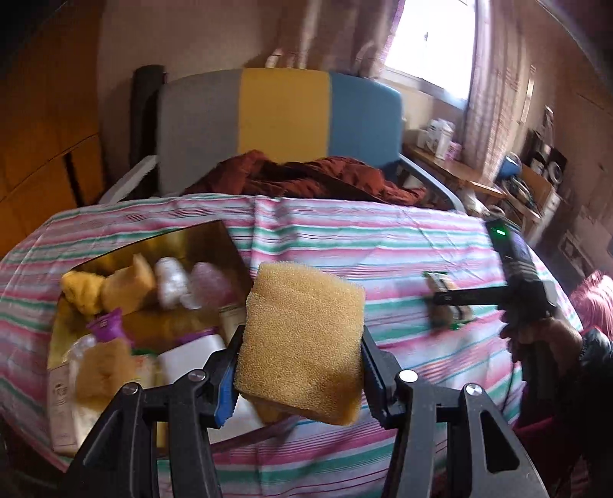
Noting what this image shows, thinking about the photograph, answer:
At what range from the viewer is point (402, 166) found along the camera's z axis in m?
0.992

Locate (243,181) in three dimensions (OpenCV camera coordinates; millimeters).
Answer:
(-154, -231, 589)

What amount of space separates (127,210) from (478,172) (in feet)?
6.095

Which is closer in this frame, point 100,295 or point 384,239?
point 100,295

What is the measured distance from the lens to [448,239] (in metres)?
0.473

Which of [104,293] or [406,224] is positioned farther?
[406,224]

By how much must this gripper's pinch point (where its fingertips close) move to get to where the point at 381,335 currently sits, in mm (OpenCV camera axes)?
(99, 49, 140)

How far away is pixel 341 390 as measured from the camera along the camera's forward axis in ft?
0.281

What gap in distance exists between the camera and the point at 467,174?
0.992 metres

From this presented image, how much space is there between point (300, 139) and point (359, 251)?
0.726m

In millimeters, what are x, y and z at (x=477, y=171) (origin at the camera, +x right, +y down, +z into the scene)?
(1192, -649, 1168)

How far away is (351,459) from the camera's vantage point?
0.525 ft

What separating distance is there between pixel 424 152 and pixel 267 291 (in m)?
1.450

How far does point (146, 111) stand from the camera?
746mm

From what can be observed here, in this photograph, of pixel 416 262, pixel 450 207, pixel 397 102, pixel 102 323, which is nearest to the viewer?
pixel 102 323

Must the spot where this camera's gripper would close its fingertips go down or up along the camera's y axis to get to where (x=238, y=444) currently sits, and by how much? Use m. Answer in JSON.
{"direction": "down", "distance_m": 0.120}

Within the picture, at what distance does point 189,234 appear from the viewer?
31.5cm

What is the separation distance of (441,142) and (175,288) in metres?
1.442

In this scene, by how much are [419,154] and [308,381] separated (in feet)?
4.472

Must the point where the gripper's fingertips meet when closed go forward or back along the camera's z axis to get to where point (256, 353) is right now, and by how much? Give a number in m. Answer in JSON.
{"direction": "back", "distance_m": 0.045}

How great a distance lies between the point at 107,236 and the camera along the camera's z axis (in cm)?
36.8

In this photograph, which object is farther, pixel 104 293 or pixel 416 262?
pixel 416 262

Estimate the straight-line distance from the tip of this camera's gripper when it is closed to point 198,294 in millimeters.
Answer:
177

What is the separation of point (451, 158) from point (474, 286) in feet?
4.046

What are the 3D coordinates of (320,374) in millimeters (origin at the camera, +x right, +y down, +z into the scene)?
(8, 43, 87)

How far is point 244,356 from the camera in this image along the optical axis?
0.085 metres

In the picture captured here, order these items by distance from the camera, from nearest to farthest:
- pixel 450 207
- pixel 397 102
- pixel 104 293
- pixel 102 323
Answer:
1. pixel 102 323
2. pixel 104 293
3. pixel 450 207
4. pixel 397 102
